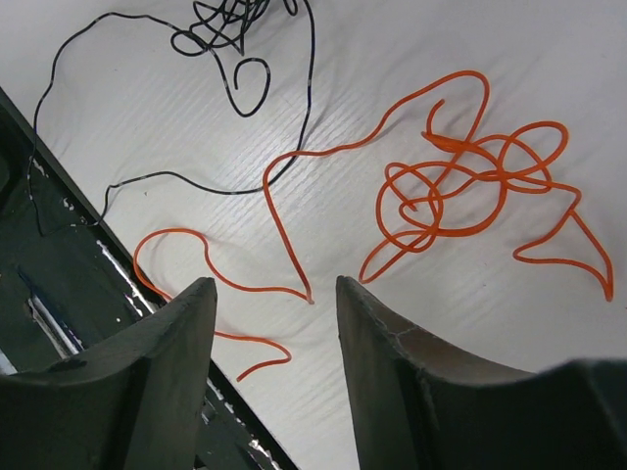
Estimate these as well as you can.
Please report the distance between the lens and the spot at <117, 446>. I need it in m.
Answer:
0.058 metres.
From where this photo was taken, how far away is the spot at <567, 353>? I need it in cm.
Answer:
18.9 centimetres.
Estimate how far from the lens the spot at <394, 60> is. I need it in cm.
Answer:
19.0 centimetres.
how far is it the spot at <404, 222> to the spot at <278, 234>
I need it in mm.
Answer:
61 millimetres.
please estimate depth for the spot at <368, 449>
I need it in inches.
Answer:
3.8 inches.
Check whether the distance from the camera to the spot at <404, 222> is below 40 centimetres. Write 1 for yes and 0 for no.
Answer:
1
